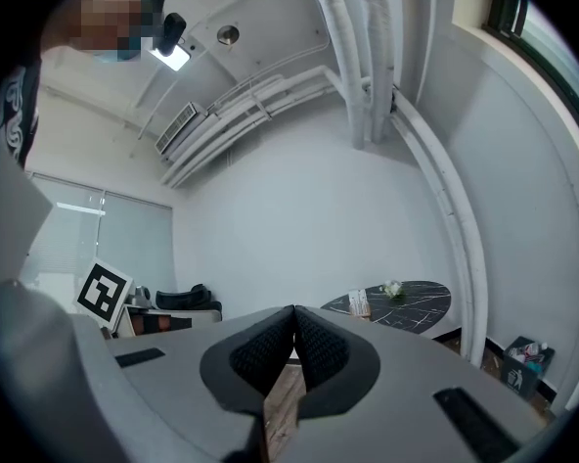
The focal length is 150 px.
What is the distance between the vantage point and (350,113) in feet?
2.981

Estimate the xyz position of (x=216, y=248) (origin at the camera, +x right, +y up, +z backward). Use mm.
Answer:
(-965, -216, -1845)

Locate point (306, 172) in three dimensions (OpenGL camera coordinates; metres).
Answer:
(0.171, 0.600, -1.446)

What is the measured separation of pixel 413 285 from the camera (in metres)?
0.744

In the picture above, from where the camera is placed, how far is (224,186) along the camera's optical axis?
1951 millimetres

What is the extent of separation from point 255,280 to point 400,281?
1375mm

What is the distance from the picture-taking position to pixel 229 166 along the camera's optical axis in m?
1.976

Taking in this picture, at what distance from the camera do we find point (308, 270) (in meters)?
1.304

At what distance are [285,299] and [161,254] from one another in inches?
75.11

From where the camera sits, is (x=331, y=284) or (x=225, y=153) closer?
(x=331, y=284)

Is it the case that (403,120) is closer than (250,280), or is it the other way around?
(403,120)

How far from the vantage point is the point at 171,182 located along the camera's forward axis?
2.005m

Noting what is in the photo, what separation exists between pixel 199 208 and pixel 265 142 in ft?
4.686

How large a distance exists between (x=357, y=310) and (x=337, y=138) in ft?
5.079

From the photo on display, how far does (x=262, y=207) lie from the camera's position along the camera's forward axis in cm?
161.2

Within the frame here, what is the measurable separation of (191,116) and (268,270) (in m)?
1.989

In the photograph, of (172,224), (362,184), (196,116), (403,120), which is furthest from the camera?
(172,224)

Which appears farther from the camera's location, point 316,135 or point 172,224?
point 172,224

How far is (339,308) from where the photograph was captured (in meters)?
0.834

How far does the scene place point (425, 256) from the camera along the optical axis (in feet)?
2.977

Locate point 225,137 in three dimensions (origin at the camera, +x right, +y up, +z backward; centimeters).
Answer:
(-79.5, 115.9, -158.5)

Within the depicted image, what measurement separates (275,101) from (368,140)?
107.7cm

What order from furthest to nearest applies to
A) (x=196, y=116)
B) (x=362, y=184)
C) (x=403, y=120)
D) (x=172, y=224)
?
(x=172, y=224)
(x=196, y=116)
(x=362, y=184)
(x=403, y=120)
